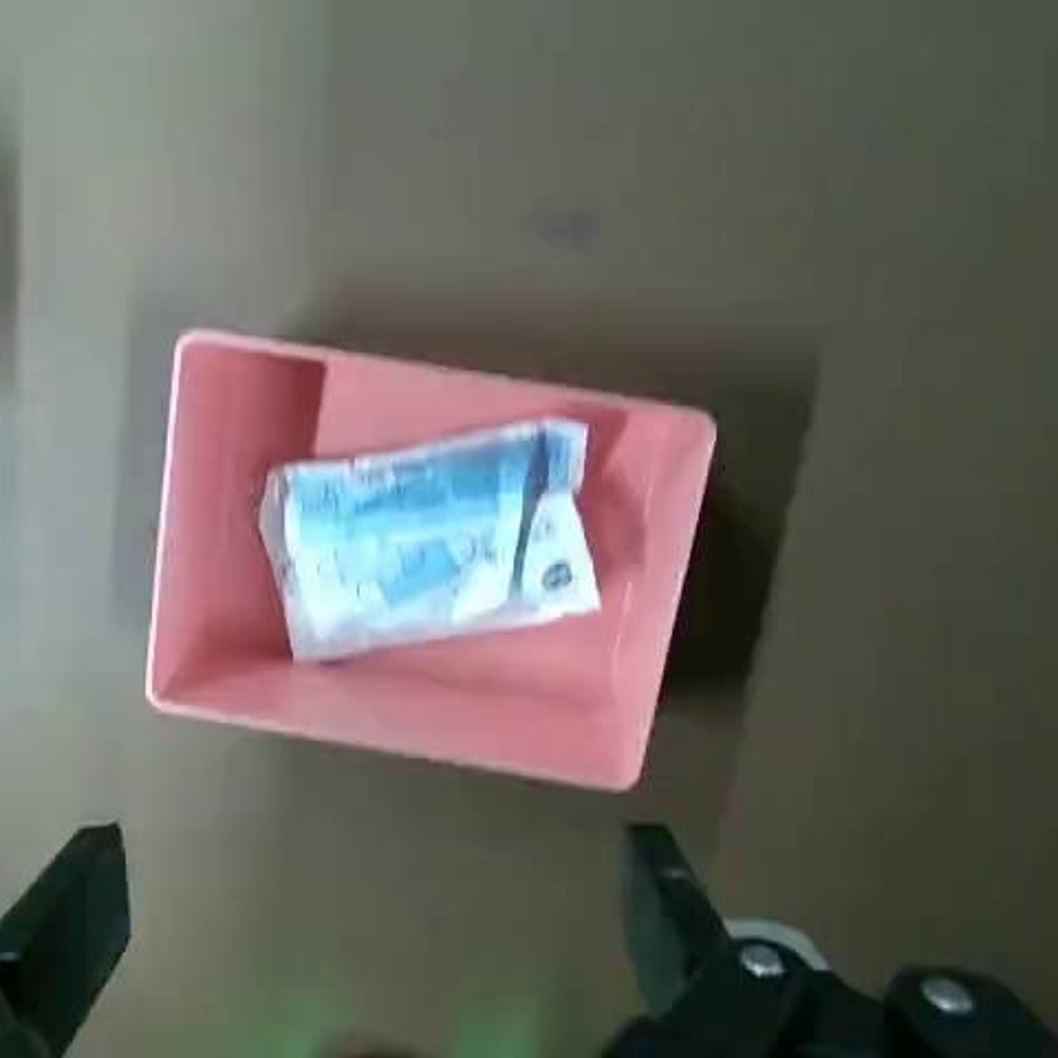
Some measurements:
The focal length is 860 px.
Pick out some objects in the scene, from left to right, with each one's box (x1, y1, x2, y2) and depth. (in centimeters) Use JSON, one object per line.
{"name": "pink plastic bin", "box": [148, 333, 714, 789], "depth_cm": 63.1}
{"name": "blue white plastic packet", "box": [260, 419, 600, 659], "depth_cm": 58.5}

